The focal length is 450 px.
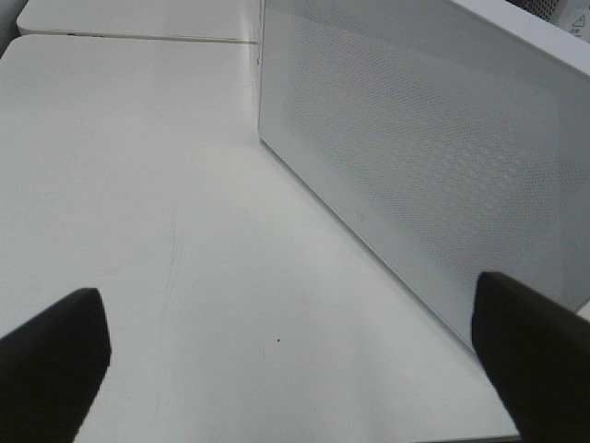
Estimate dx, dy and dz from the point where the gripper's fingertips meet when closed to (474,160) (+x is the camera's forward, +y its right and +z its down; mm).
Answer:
(168, 114, -58)

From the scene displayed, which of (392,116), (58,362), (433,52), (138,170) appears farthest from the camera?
(138,170)

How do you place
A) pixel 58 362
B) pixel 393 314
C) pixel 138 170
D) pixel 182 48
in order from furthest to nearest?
pixel 182 48
pixel 138 170
pixel 393 314
pixel 58 362

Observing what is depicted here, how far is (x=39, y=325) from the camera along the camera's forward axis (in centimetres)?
9.6

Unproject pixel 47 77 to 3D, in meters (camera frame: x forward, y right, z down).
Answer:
(0.595, -0.319, -0.160)

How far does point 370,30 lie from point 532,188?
14.7cm

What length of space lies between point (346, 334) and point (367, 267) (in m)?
0.071

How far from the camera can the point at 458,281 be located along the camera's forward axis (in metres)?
0.350

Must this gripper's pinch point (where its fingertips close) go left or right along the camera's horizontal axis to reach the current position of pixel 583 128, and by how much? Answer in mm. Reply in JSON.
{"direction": "right", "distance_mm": 143}

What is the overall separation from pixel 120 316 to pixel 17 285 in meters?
0.096

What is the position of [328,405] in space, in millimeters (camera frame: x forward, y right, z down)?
(341, 26, 152)

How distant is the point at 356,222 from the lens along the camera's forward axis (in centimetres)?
43.9

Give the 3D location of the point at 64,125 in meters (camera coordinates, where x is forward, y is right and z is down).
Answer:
(0.537, -0.268, -0.089)

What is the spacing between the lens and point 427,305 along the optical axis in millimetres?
401

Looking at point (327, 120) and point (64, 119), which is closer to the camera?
point (327, 120)

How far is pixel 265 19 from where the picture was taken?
1.336 ft

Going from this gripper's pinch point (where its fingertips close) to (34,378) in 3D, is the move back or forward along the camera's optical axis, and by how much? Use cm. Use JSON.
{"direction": "back", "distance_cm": 3.1}

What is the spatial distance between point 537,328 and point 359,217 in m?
0.337

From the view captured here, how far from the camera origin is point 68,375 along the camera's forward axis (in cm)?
10.1

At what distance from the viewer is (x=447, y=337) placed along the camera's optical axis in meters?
0.382

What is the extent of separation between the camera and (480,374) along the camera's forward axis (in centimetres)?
36.3

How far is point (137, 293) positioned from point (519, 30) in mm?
341

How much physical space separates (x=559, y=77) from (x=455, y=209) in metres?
0.117

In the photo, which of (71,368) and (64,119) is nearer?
(71,368)

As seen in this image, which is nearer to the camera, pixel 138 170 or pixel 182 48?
pixel 138 170

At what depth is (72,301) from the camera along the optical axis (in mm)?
107

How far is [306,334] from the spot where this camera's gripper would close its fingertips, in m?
0.269
